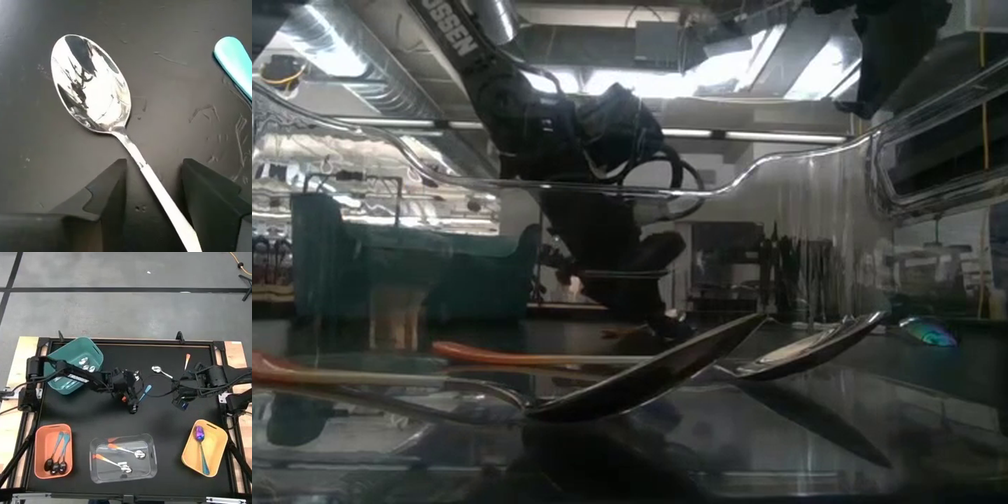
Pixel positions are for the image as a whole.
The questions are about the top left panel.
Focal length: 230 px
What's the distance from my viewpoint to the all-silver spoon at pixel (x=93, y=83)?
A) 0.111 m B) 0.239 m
A) 0.111 m
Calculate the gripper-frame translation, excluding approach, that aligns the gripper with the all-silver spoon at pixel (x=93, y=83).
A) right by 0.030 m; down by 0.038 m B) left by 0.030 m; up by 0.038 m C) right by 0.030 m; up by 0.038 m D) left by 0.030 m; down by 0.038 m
B) left by 0.030 m; up by 0.038 m
